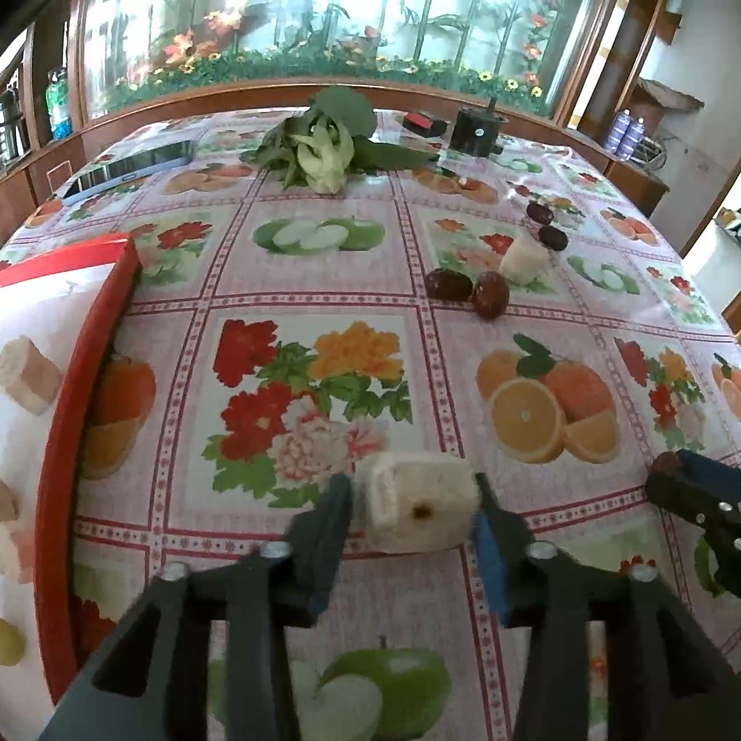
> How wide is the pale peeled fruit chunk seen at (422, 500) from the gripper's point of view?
That'd be about 3.7 centimeters.
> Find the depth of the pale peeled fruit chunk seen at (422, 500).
About 10.1 centimeters from the camera.
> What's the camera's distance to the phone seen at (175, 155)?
Depth: 25.0 centimeters.
